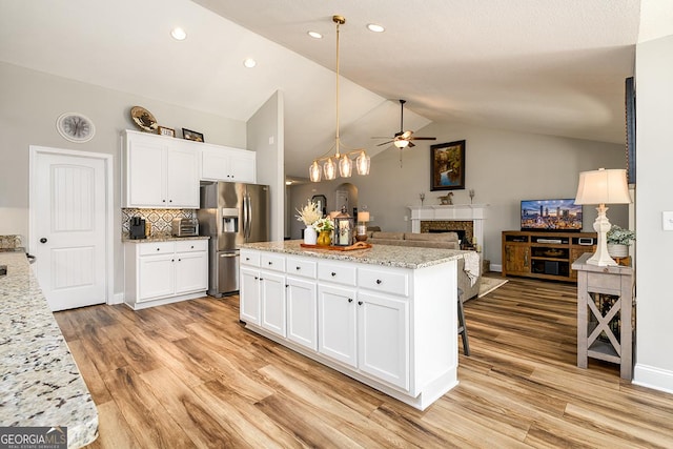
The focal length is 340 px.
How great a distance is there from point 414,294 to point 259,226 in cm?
376

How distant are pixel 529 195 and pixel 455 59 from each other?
4723 millimetres

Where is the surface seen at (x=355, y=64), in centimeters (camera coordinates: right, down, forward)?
(22, -183, 390)

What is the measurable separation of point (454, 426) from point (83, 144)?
201 inches

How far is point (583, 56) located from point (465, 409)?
2.69 meters

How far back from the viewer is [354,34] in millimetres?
3043

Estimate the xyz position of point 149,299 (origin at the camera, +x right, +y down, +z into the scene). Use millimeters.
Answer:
(-2466, 986, 4496)

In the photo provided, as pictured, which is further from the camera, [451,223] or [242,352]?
[451,223]

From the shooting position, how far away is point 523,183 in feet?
22.6

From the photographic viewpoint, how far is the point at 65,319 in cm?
399

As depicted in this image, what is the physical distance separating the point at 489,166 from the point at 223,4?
606 centimetres

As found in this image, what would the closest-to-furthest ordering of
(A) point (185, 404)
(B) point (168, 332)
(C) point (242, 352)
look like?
(A) point (185, 404), (C) point (242, 352), (B) point (168, 332)

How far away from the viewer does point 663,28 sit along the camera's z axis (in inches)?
85.1

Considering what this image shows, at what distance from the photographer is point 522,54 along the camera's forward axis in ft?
8.89

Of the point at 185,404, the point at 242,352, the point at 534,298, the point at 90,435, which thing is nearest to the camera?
the point at 90,435

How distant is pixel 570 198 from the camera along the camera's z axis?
6.35 m

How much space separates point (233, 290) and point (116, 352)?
220cm

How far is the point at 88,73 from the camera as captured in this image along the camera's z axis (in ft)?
14.0

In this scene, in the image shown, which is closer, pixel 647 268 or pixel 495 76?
pixel 647 268

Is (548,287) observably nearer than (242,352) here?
No

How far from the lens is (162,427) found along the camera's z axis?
1979 mm

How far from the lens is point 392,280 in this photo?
85.3 inches

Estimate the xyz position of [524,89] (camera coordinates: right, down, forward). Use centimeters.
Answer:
(199, -143, 361)
